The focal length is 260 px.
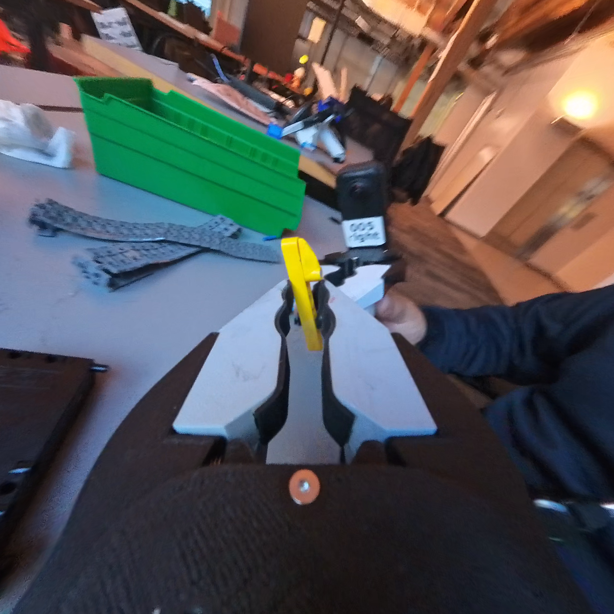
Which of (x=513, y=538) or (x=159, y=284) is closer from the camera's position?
(x=513, y=538)

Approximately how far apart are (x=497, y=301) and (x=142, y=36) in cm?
471.4

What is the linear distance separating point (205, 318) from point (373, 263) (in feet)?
0.549

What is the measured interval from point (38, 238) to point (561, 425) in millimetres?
518

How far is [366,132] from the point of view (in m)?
1.694

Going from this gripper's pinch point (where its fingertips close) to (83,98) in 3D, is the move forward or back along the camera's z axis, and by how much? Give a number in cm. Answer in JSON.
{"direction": "forward", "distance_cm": 14.3}

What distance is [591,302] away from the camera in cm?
30.0

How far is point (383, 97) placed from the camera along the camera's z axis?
4.062 metres

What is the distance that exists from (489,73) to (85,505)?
762.1cm

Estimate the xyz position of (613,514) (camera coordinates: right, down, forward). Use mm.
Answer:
(211, 142, 177)

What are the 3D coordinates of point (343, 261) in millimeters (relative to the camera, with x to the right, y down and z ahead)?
(34, -42, 237)

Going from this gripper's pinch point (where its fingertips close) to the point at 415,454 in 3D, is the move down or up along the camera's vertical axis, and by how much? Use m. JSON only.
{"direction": "down", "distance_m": 0.049}

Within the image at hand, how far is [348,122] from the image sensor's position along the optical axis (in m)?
1.692

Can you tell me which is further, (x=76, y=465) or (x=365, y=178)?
(x=365, y=178)

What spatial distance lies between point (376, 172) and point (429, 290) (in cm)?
237.9

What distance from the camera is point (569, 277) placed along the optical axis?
409.4 centimetres

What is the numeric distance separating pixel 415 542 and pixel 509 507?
0.023 m

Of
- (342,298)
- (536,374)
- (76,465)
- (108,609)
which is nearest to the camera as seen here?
(108,609)

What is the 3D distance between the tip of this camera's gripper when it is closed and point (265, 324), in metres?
0.060

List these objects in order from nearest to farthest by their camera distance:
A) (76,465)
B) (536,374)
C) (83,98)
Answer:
(76,465), (83,98), (536,374)

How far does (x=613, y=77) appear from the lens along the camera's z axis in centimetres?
350.7

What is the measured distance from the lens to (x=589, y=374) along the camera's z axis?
0.787ft

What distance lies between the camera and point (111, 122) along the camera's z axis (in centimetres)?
31.3

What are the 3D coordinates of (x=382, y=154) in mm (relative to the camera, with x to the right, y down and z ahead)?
(515, -1038, 1755)

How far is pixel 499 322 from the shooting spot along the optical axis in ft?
1.159

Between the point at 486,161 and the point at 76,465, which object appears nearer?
the point at 76,465

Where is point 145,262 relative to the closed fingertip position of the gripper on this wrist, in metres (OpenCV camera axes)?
(-0.155, -0.028, 0.096)
